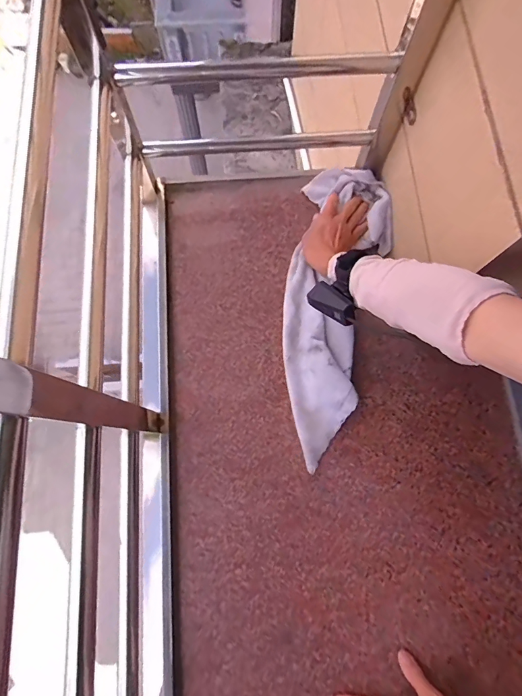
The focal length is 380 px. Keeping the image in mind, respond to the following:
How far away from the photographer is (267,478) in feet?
1.666

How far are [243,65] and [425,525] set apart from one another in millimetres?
605

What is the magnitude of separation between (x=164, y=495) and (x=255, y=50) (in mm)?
1518

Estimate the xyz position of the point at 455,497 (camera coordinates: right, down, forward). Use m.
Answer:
(0.258, 0.198, 0.501)

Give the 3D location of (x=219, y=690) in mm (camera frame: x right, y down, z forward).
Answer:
(-49, 405, 447)

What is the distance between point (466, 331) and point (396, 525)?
309 mm

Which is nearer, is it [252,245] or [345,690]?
[345,690]

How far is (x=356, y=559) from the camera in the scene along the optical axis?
0.483 meters

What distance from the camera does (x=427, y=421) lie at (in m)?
0.524

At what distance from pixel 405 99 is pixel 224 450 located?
0.517m

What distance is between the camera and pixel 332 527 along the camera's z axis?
0.491 m

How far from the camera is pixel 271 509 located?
1.632ft

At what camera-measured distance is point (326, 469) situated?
0.511m

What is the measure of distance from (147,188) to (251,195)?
0.557 feet

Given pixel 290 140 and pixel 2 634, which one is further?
pixel 290 140

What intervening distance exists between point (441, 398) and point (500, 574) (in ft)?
0.743

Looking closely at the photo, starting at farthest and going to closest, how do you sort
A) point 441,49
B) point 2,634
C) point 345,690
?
point 345,690
point 441,49
point 2,634

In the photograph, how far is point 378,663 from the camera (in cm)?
45.9

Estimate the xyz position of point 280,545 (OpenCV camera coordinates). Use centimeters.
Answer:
(2.6, 25.4, 48.7)

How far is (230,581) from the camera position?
47.9cm

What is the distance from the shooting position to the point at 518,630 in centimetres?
46.2

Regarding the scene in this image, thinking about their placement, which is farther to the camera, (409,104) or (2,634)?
(409,104)

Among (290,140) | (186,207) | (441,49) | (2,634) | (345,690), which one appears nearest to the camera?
(2,634)
